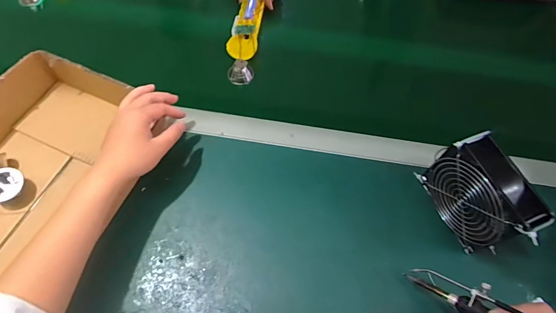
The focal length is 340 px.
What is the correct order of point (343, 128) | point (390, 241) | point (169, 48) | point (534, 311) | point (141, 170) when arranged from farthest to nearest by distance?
point (169, 48)
point (343, 128)
point (390, 241)
point (141, 170)
point (534, 311)

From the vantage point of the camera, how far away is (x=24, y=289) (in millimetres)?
327

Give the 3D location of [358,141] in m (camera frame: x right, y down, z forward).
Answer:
(0.123, -0.022, 0.522)

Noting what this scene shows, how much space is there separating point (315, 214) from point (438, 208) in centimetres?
16.8

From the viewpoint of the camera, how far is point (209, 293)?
424 millimetres

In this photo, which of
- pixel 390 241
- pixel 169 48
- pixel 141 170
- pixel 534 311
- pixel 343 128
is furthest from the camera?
pixel 169 48

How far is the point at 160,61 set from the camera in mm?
1244

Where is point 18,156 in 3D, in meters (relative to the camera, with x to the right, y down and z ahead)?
(-0.362, 0.000, 0.483)

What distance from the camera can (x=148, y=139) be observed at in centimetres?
41.6

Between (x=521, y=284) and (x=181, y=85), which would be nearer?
(x=521, y=284)

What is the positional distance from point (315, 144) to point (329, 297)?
21.6cm

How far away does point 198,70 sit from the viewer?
1.258 m

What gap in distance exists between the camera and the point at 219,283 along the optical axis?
430mm

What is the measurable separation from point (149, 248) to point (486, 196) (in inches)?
16.17

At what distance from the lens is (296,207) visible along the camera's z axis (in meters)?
0.478

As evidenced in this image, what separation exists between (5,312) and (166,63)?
3.536ft

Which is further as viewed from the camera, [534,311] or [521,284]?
[521,284]

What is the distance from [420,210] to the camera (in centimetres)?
47.6

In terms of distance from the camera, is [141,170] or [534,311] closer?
[534,311]

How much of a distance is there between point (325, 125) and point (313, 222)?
2.175 ft

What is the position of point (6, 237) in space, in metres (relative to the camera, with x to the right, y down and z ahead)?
(-0.349, 0.104, 0.447)

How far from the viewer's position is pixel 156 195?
48.1cm

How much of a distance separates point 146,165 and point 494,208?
1.320ft
